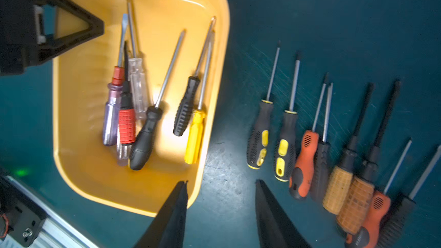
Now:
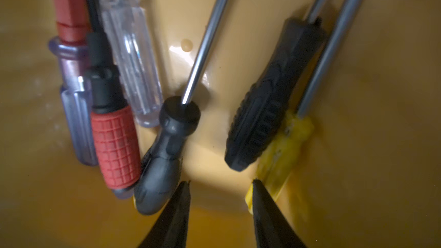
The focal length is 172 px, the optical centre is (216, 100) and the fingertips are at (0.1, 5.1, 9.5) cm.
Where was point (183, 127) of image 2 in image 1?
[156, 115]
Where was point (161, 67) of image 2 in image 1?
[148, 95]
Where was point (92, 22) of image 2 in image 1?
[125, 77]
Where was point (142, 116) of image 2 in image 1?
[138, 114]
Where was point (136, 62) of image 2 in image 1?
[139, 92]
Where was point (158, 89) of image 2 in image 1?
[146, 103]
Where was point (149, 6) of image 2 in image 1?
[146, 72]
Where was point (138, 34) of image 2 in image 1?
[141, 82]
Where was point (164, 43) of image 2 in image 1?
[150, 86]
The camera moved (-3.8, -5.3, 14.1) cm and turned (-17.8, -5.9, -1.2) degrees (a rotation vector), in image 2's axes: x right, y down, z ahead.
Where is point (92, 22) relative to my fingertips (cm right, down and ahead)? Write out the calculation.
Match in image 1: (125, 77)
Lens distortion: small
Without the rotation = (125, 77) rotated by (17.8, 5.9, 1.2) degrees = (140, 19)
Shift in x = 140 − 92 = 48 px
Pixels from centre = 140 − 216 = -76 px
Depth = (focal length × move right − pixels from centre × move ahead) ÷ shift = (172 × (-3.8) − (-76) × 14.1) ÷ 48 = (-653.6 − (-1071.6)) ÷ 48 = 418 ÷ 48 = 8.7 cm
Right of the camera ≈ -6.3 cm
Down from the camera ≈ -3.7 cm
From the fingertips = (right, down, depth) − fingertips = (-6.3, -3.7, 8.7) − (0.1, 5.1, 9.5) = (-6.4, -8.8, -0.8) cm
Between the fingers? no
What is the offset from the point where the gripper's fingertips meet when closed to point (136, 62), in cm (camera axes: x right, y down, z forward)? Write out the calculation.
Match in image 1: (139, 92)
Lens distortion: small, but non-square pixels can throw off triangulation
Depth by eye ≈ 8.7 cm
Right of the camera = (x − centre x) × depth ÷ focal length = (136 − 216) × 8.7 ÷ 172 = -4.0 cm
Down from the camera = (y − centre y) × depth ÷ focal length = (62 − 100) × 8.7 ÷ 172 = -1.9 cm
From the fingertips = (right, down, depth) − fingertips = (-4.0, -1.9, 8.7) − (0.1, 5.1, 9.5) = (-4.1, -7.0, -0.8) cm
Between the fingers? no
